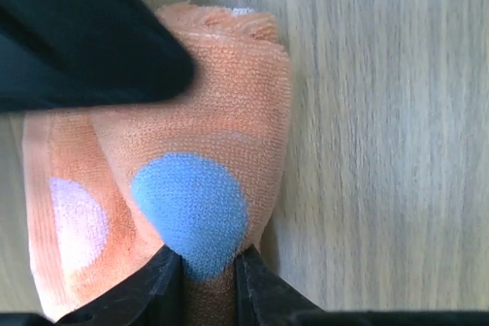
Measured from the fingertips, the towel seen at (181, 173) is 4.2 centimeters away.
